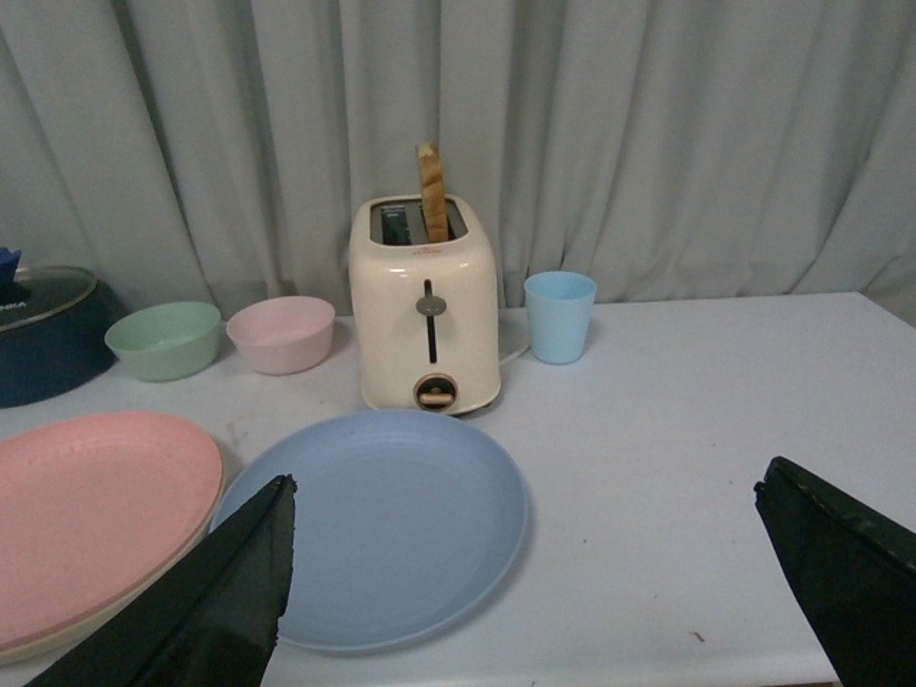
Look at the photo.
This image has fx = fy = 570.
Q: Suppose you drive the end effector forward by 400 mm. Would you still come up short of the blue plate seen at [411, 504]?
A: No
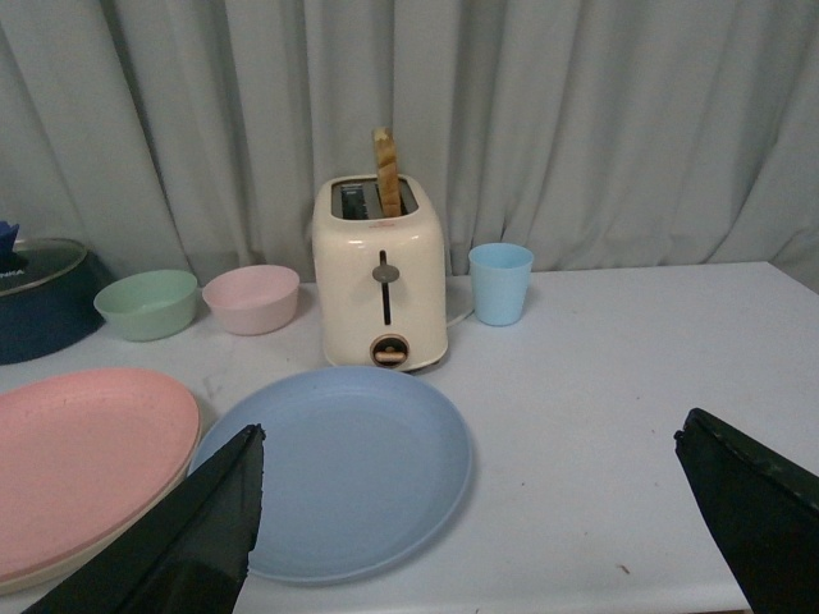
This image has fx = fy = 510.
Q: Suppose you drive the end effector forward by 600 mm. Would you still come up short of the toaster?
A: No
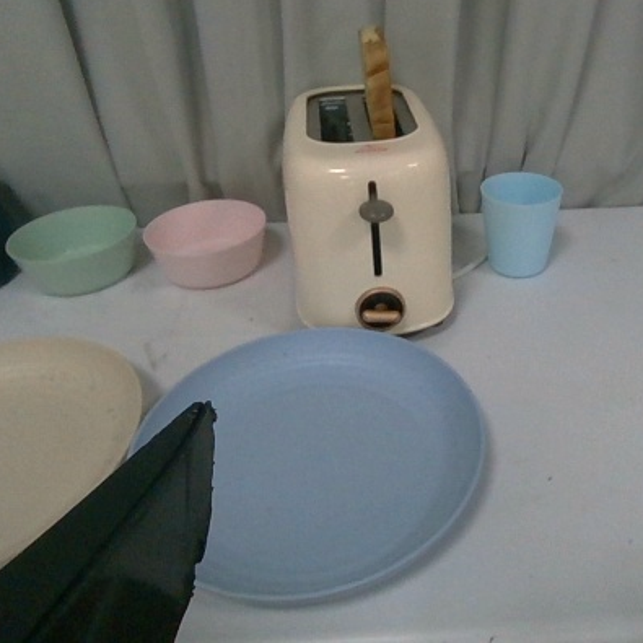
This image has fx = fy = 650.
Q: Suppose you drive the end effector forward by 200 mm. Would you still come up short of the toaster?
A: Yes
